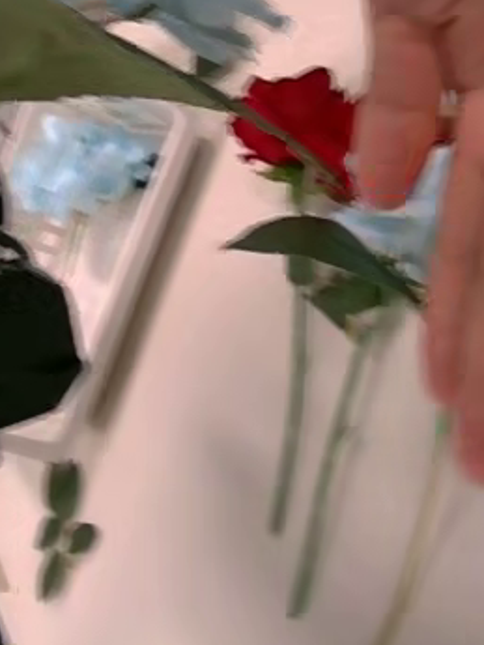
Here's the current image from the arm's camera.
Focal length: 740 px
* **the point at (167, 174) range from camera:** 0.666 metres
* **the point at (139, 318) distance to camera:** 0.706 metres
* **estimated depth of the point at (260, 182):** 0.599 metres
